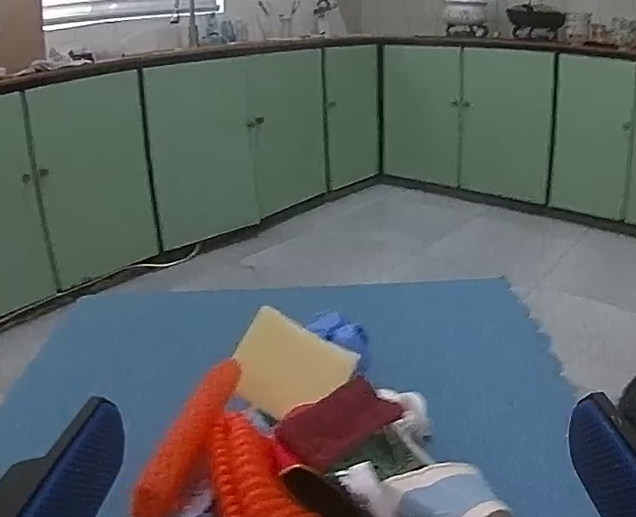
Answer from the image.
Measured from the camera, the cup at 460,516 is 31 centimetres away.
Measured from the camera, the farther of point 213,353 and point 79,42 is point 79,42.
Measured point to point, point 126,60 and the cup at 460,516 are 176 centimetres apart.
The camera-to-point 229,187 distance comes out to 216 centimetres.
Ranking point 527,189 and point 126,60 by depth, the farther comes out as point 527,189.
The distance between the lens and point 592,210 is 217 centimetres.
